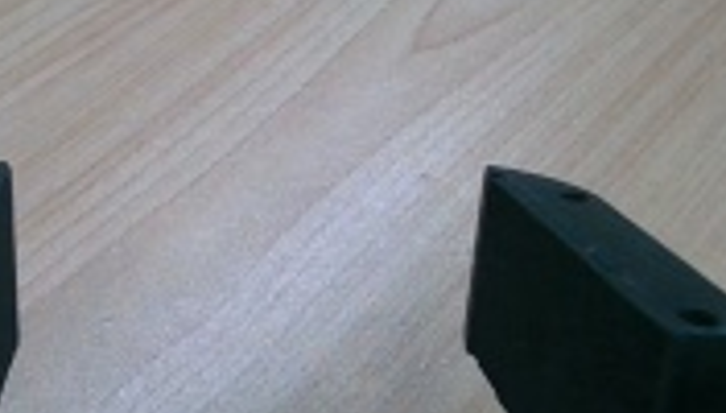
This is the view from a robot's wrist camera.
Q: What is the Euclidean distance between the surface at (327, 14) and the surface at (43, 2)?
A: 0.063 meters
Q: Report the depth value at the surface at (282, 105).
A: 0.174 meters
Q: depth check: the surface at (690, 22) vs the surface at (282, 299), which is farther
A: the surface at (690, 22)
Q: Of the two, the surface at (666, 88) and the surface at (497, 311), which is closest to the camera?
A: the surface at (497, 311)
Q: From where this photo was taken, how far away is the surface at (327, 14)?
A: 0.192 meters
